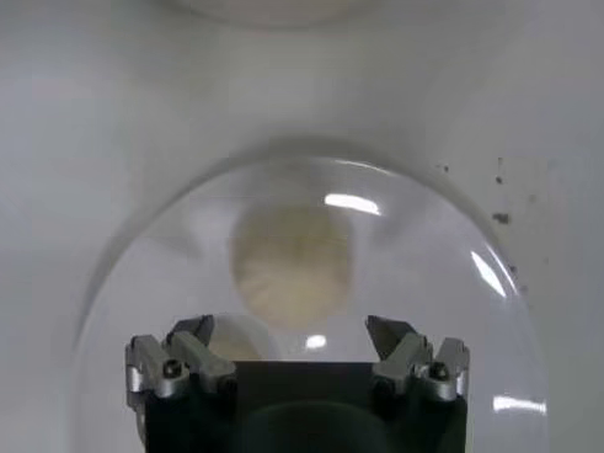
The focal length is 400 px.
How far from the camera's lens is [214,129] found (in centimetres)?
27.1

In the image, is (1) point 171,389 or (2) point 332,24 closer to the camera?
(1) point 171,389

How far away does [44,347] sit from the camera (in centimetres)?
24.4

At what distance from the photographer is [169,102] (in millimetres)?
268

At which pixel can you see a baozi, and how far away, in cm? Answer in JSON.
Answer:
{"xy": [290, 261], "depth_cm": 26.9}

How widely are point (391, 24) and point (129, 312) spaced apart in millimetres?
271

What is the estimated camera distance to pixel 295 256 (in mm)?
270

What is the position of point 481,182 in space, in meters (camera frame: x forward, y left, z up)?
(0.296, -0.127, 0.031)

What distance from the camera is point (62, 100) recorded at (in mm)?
259

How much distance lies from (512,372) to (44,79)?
0.374 metres

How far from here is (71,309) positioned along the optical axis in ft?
0.815

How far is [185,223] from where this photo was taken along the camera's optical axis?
0.848 feet

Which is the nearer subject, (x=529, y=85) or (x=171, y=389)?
(x=171, y=389)

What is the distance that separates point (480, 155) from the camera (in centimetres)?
29.8

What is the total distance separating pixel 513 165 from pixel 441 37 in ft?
0.352

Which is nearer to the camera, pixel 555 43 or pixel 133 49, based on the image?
pixel 133 49

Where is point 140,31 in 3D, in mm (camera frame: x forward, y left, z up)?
(269, 111, 134)

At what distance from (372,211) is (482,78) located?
0.434 feet
